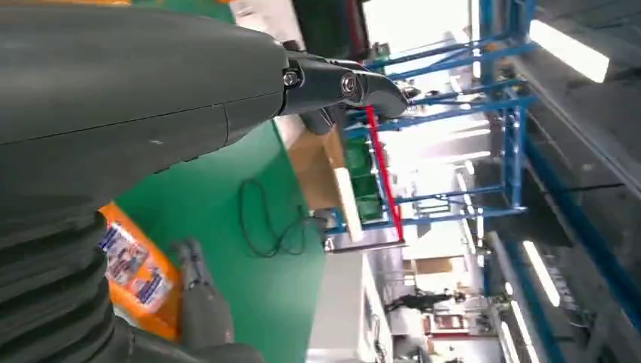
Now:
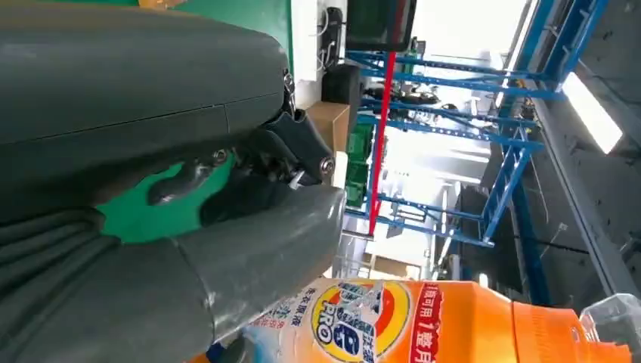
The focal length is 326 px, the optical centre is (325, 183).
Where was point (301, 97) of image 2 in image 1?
[287, 132]
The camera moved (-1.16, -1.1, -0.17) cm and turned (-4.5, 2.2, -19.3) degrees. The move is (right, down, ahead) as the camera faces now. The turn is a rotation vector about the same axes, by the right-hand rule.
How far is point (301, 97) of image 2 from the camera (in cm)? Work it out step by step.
In image 1: (287, 132)
Lens distortion: small
With the camera's turn undone = (287, 132) rotated by (4.5, -2.2, 19.3) degrees = (298, 94)
Disparity in x = 298 - 301 = -3 px, too small to triangulate
Depth by eye: about 99.1 cm
